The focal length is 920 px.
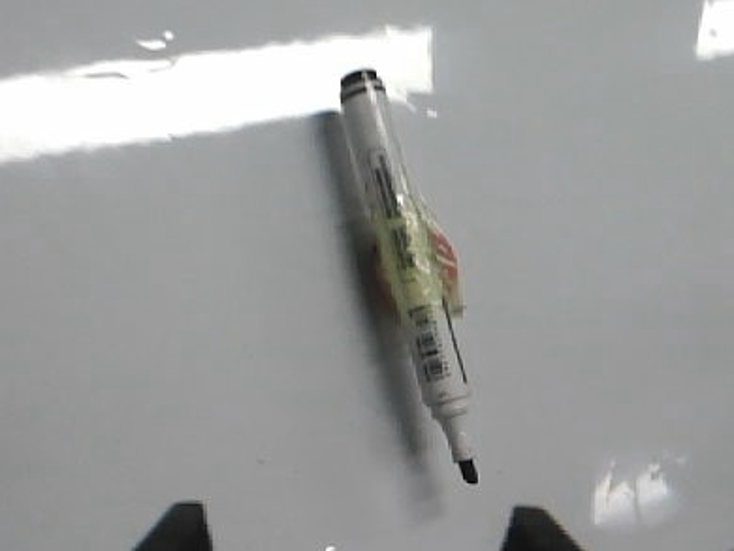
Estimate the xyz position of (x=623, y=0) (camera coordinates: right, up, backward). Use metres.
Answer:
(0.105, 0.112, -0.385)

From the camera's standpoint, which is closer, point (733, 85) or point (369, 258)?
point (369, 258)

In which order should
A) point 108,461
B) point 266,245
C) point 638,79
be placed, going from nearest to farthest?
point 108,461 < point 266,245 < point 638,79

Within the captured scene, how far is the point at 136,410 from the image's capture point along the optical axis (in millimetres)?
271

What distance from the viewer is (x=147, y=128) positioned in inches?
11.49

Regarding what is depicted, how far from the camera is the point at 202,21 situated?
1.012 ft

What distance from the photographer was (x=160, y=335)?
0.279 metres

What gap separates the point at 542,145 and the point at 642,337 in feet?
0.266

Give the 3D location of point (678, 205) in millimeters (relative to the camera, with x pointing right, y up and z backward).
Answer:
(123, 27, -371)

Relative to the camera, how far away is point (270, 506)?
280 millimetres

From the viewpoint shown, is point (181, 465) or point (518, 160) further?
point (518, 160)

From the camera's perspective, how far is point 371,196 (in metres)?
0.300

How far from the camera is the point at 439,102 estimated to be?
0.337m

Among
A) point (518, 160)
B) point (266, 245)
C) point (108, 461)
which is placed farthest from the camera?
point (518, 160)

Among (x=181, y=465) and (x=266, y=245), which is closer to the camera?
(x=181, y=465)

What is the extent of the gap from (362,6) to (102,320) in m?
0.146

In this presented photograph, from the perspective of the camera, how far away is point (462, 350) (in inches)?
12.46

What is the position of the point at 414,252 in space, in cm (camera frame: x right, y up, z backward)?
(1.5, 0.7, -29.2)

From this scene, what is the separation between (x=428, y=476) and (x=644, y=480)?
0.087 metres

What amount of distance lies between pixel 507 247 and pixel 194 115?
0.118m

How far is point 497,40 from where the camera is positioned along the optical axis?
355 millimetres

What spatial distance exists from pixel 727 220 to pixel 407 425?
169 millimetres

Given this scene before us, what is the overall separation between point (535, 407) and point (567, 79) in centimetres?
13.0
